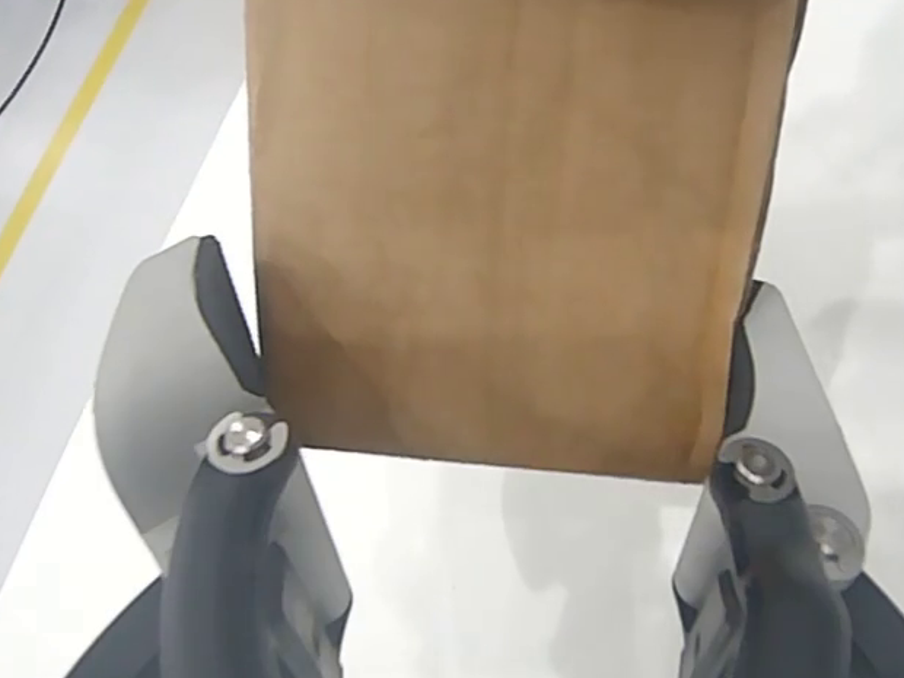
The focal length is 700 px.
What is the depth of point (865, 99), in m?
0.224
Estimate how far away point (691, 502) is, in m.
0.197
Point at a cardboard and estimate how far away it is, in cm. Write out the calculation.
Location: (521, 50)
Edge pixels: (251, 122), (772, 160)
Apparent size = √((772 − 251)² + (160 − 122)²) = 522 px
True size ≈ 7.8 cm
Depth = focal length × true size ÷ apparent size = 700 × 7.8 ÷ 522 = 10.5 cm
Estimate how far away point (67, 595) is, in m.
0.275
